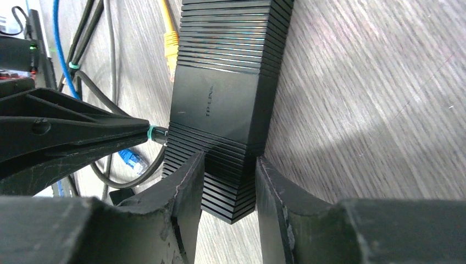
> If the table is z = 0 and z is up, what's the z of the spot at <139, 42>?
Relative to the table, the height of the spot at <139, 42> is 0 mm.
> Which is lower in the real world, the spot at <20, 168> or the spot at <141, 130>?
Of the spot at <20, 168> and the spot at <141, 130>, the spot at <141, 130> is lower.
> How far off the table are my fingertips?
To bring its tips level with the table, the hand must descend 20 mm.
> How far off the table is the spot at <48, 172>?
The spot at <48, 172> is 96 mm above the table.
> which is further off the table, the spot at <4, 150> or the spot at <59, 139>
The one that's higher is the spot at <4, 150>.
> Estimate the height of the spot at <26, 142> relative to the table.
The spot at <26, 142> is 107 mm above the table.
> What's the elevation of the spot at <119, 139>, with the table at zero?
Relative to the table, the height of the spot at <119, 139> is 50 mm.
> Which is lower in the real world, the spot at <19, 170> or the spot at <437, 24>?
The one that's lower is the spot at <437, 24>.
